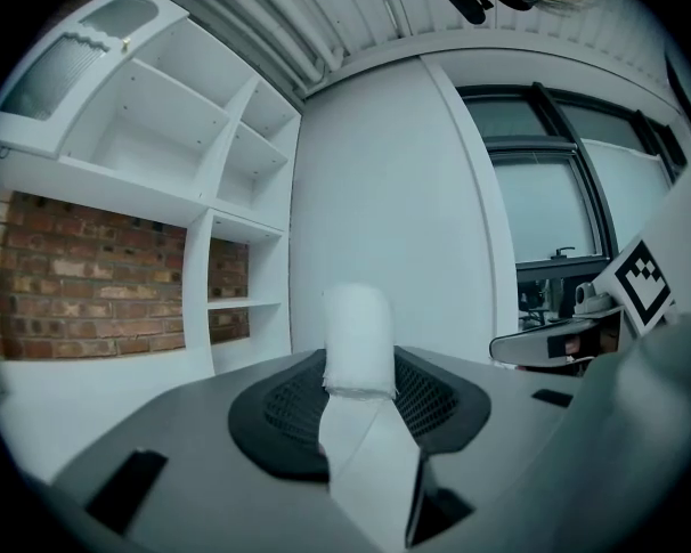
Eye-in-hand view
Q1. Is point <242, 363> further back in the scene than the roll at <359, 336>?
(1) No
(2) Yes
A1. 2

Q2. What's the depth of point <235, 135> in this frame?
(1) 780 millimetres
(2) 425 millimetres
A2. 2

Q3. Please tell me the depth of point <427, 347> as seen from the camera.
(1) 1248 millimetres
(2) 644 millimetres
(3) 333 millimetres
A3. 2

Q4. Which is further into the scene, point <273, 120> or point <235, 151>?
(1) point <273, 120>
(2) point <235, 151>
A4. 1

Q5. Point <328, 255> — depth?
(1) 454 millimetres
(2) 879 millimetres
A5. 2

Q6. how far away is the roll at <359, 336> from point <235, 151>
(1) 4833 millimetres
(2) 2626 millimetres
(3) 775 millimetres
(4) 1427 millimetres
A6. 3

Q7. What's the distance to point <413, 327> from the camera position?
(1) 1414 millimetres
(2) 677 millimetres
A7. 2

